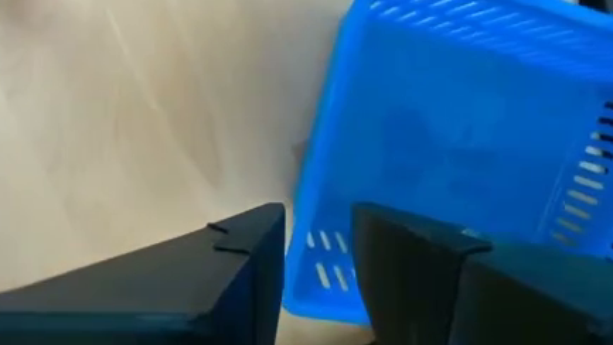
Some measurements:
What's the as-the-crow-flies distance from the spot at pixel (314, 43) to the spot at pixel (51, 78), in cm?
roughly 11.1 cm
Which is more close to camera, the spot at pixel (51, 78) or the spot at pixel (314, 43)?
the spot at pixel (51, 78)
Work out how much farther the spot at pixel (555, 160) lies from the camera than the spot at pixel (306, 20) does. In cm, please.
roughly 4.8 cm
Does the spot at pixel (586, 140) lie beyond 10 cm of the camera?
yes
Depth to the spot at pixel (239, 130), please. In cm, please.
roughly 20.2 cm
Tell me how far into the scene the spot at pixel (258, 108) sits, measured from the camera. In cm, please.
roughly 20.2 cm
What's the spatial distance between the spot at pixel (258, 108) and the spot at pixel (555, 160), in cm?
roughly 15.8 cm
